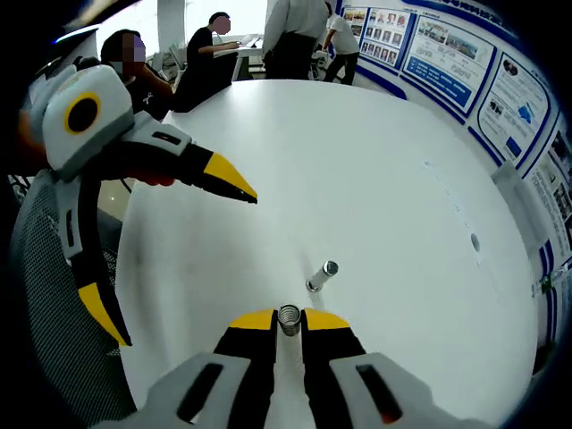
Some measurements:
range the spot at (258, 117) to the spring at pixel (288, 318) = 14.4 inches
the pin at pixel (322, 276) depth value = 5.6 inches
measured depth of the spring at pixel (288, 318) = 4.4 inches
